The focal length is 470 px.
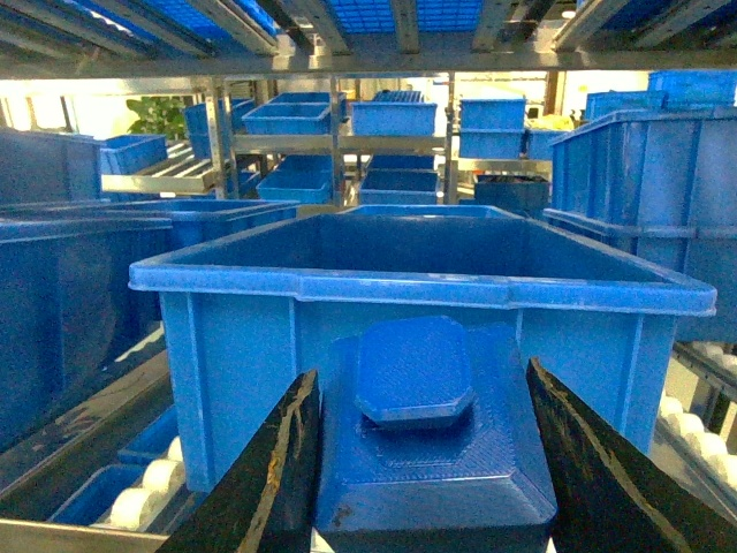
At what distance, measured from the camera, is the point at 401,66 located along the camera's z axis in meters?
0.964

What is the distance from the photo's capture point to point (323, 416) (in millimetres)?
83

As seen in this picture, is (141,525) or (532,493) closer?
(532,493)

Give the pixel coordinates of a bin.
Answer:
[420,277]

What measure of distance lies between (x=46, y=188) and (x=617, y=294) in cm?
118.0

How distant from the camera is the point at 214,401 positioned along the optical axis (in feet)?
1.023

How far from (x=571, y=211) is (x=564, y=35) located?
1.070 feet

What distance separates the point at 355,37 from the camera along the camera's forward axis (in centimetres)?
93.7

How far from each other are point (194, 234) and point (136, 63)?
0.598m

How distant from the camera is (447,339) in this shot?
0.265ft

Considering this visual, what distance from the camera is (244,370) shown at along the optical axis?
0.300m

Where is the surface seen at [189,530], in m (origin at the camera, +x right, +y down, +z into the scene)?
(-0.025, 0.032, 0.061)

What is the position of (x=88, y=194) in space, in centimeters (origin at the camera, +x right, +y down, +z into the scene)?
(-72.2, -23.2, 115.0)

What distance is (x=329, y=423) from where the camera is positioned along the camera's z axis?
81 mm

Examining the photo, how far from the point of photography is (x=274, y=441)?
6.9 cm

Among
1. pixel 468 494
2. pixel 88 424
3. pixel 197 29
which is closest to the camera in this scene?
pixel 468 494

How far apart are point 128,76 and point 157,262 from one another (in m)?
0.950

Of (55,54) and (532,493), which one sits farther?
(55,54)
